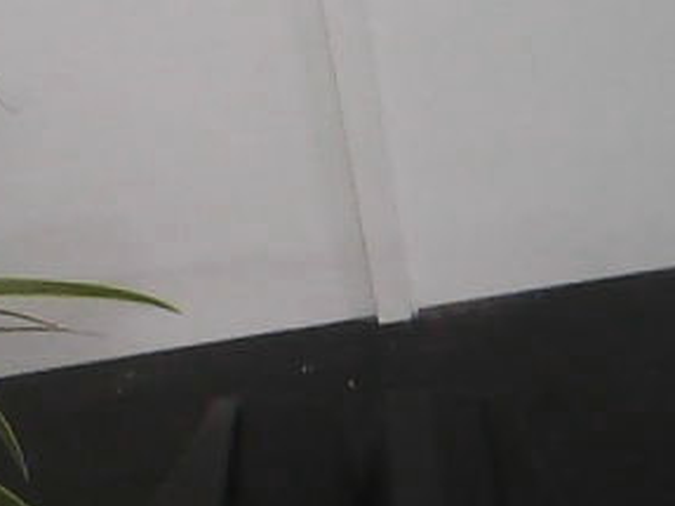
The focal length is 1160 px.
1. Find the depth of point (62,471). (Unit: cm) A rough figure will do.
73 cm
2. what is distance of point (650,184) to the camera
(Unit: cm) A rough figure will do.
81 cm
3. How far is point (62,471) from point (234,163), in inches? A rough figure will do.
9 in
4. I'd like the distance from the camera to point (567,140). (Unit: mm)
792 mm
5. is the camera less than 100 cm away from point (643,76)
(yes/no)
yes
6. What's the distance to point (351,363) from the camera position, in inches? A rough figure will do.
31 in
